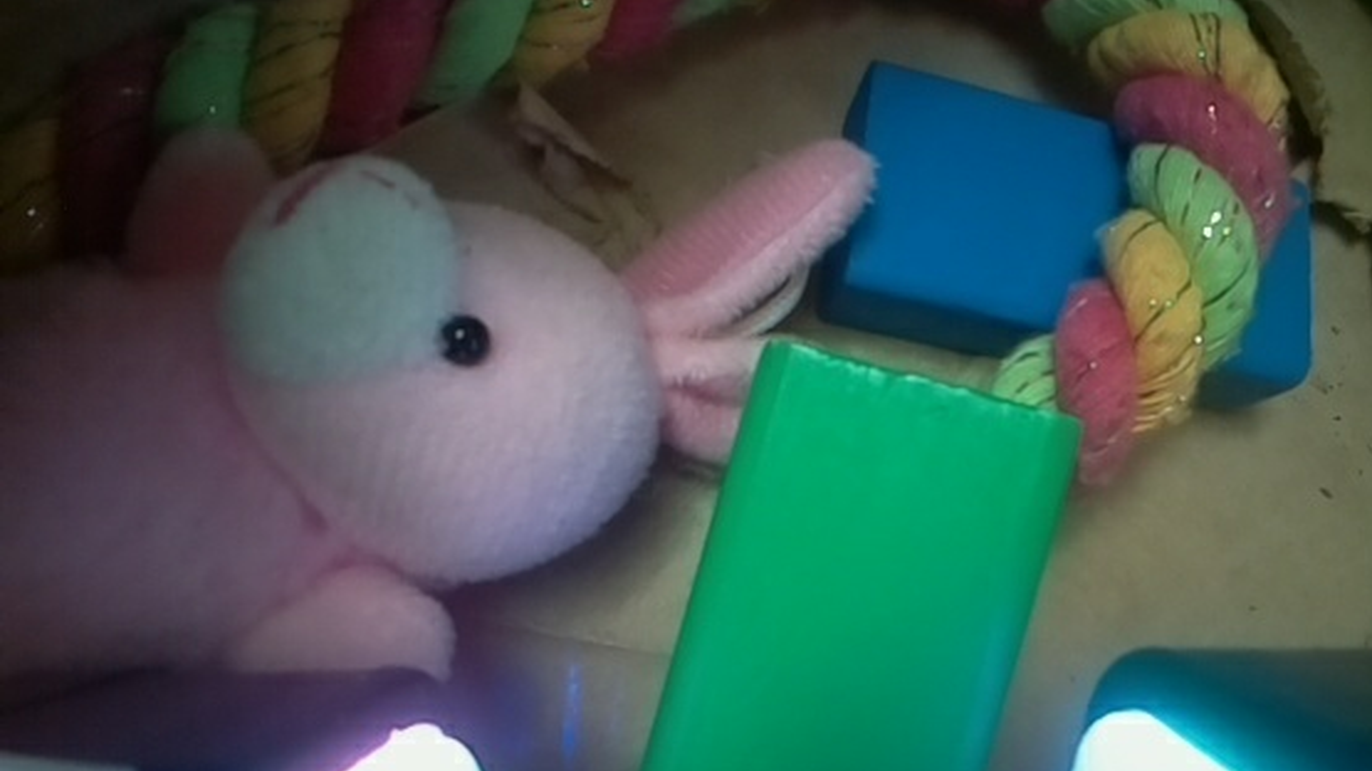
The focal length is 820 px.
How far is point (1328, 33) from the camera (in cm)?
12.5
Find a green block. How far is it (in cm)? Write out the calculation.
Position in the image: (886, 515)
Endpoints: (675, 654), (991, 747)
Span in pixels = √((991 - 675)² + (747 - 654)²) = 329 px
True span ≈ 3.0 cm
Distance from the camera = focal length · true span / span in pixels = 820 · 3.0 / 329 = 7.5 cm
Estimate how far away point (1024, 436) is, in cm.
7.5
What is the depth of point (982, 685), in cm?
7.4
